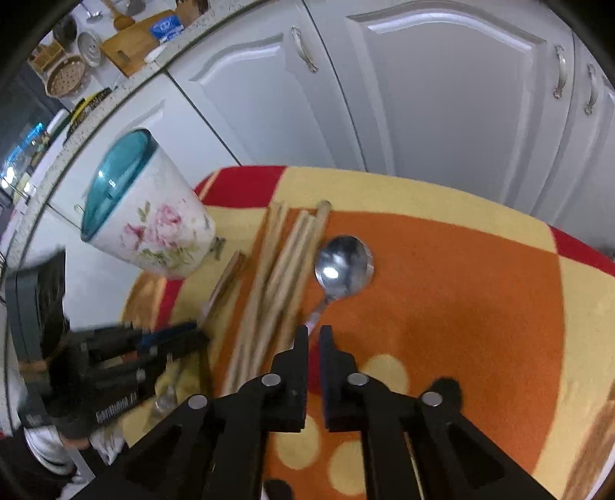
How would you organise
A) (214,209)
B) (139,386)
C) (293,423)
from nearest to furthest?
(293,423)
(139,386)
(214,209)

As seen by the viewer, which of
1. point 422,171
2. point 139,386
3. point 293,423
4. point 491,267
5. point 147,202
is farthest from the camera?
point 422,171

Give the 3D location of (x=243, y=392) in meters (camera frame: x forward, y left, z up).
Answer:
(0.074, 0.023, -0.042)

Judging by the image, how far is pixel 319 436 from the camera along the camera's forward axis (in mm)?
123

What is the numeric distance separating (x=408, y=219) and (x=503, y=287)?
0.086 m

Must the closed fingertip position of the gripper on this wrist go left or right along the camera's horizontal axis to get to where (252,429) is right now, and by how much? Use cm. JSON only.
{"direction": "left", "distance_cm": 1.8}

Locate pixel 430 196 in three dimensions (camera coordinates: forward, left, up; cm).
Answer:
(16.5, -9.7, 6.2)

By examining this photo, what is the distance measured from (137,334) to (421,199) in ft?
0.843

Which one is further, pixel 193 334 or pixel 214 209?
pixel 214 209

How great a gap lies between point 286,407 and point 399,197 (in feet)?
0.556

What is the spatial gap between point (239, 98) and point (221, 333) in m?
0.570

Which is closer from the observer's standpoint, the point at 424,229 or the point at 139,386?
the point at 139,386

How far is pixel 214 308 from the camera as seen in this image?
0.629 feet

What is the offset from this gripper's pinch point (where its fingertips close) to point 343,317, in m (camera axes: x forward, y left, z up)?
(0.023, -0.021, 0.008)

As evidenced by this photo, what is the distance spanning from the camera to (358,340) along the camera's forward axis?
142mm

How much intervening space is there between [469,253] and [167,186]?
0.241m

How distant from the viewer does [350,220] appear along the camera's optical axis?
0.183 meters

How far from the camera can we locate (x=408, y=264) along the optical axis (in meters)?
0.150

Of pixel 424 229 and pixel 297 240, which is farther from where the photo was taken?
pixel 297 240

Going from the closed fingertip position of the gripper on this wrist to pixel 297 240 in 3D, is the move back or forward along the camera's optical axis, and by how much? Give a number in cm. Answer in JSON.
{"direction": "forward", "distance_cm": 5.8}

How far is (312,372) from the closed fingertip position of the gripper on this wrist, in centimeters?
3.2

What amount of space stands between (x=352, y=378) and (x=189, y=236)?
0.194 metres

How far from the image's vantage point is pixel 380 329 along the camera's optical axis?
140 mm

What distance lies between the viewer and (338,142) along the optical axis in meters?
0.503

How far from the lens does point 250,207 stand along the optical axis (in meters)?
0.237

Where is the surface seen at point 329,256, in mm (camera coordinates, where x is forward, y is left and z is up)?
(149, -12, 10)

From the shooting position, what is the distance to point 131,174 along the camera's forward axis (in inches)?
5.21
